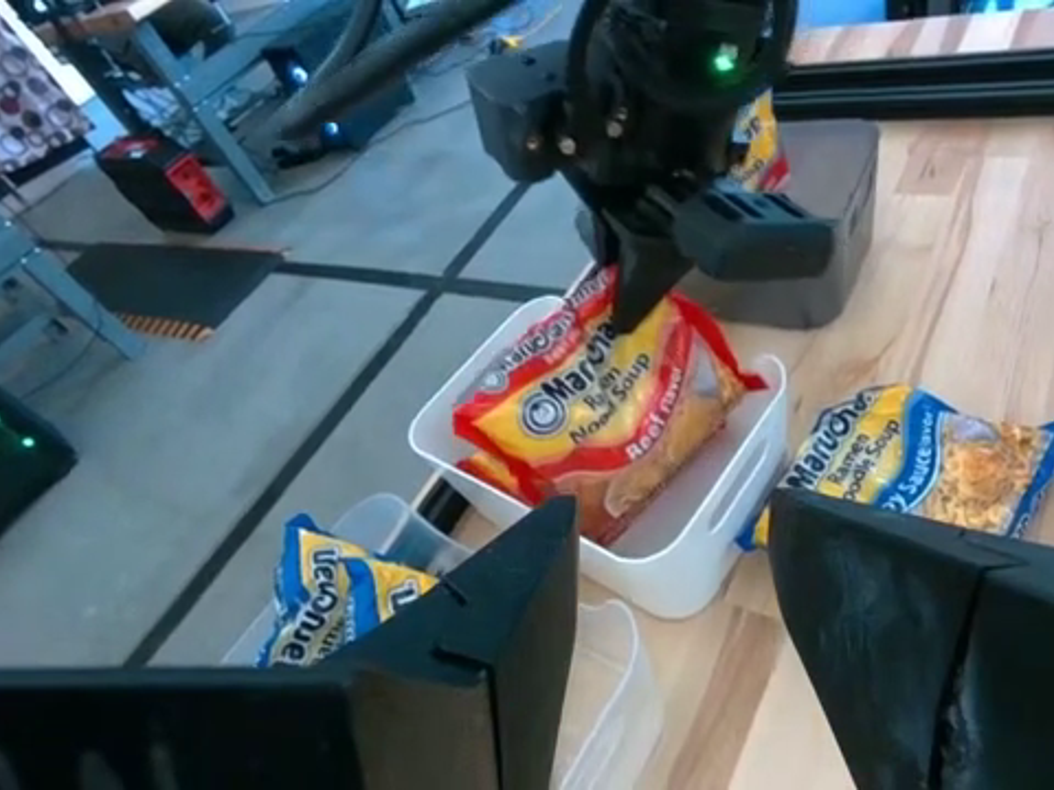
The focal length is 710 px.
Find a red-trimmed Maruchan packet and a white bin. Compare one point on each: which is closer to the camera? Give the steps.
Red-trimmed Maruchan packet: pixel (593, 407), depth ~ 37.4 cm
White bin: pixel (668, 560), depth ~ 33.9 cm
Comparison: 33.9 < 37.4
Closer to the camera: white bin
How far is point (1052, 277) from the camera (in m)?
0.463
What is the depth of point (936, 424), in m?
0.385
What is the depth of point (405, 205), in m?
2.480
